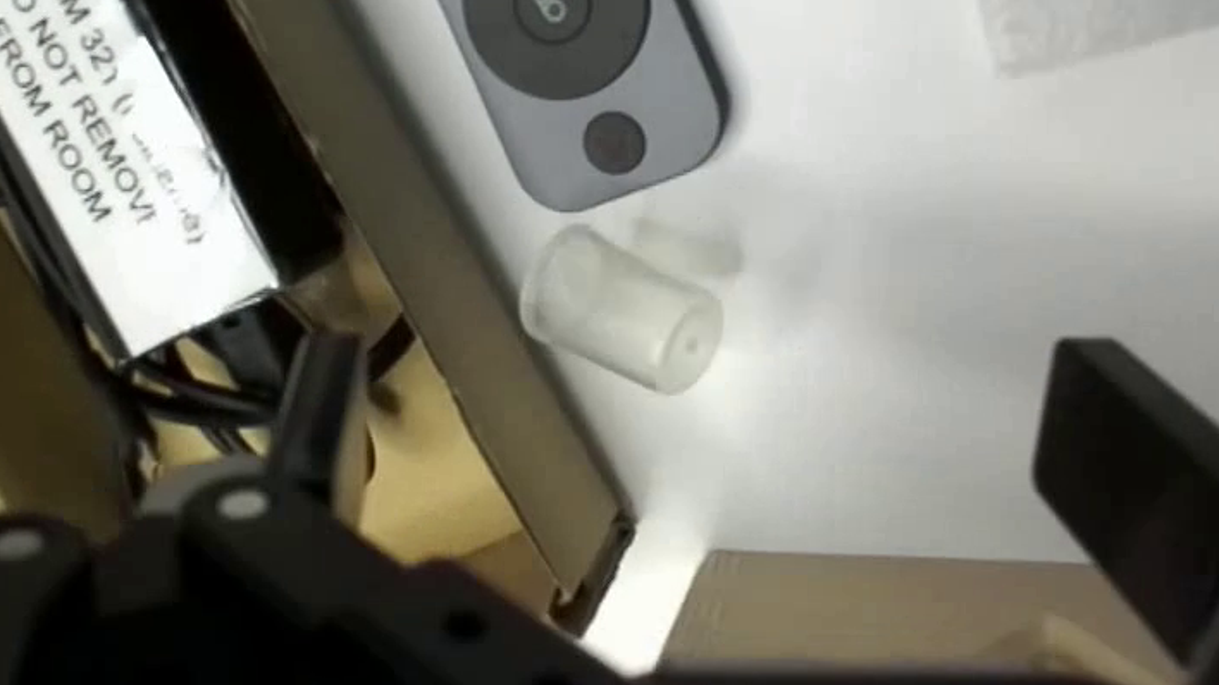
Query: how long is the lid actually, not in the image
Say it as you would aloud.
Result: Four centimetres
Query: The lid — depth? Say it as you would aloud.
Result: Twenty-seven centimetres
